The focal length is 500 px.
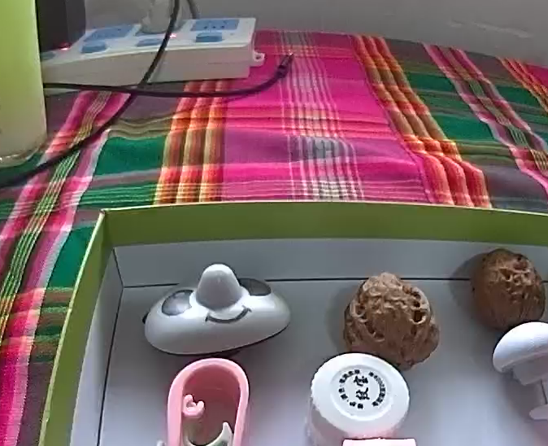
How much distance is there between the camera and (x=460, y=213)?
16.6 cm

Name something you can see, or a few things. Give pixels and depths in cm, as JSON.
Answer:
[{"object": "round white screw cap", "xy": [360, 400], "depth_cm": 12.2}, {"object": "shallow green-rimmed cardboard tray", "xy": [86, 333], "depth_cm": 13.5}]

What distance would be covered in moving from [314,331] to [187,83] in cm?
22.9

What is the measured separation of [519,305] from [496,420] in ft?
0.130

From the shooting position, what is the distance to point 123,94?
32.1cm

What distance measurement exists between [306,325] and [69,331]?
0.258ft

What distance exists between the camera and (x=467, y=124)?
1.006 feet

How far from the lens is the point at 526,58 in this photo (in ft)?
1.725

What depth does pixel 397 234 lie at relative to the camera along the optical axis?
170 mm

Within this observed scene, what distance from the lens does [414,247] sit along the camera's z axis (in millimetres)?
174

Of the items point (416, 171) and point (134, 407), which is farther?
point (416, 171)

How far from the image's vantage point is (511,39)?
1.687 ft

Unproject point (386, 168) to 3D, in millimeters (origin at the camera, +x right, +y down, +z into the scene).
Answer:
(54, -28, 243)

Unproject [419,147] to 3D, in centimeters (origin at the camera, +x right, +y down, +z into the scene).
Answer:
(7.8, -4.4, 27.0)

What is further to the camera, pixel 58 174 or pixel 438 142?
pixel 438 142

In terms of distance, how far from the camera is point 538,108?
1.153 ft

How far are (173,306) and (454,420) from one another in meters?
0.092
